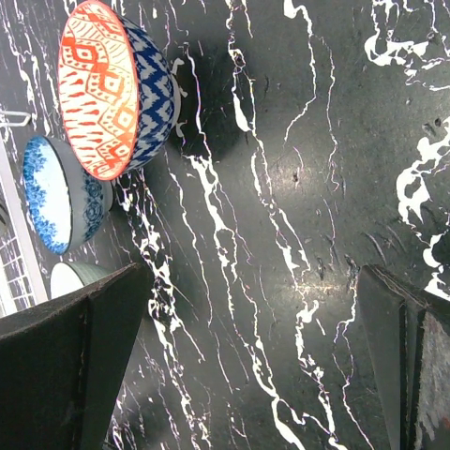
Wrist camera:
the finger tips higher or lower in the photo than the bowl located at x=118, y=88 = lower
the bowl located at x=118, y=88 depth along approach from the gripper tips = 0.20 m
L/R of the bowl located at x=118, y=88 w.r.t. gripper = left
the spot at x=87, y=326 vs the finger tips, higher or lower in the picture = lower
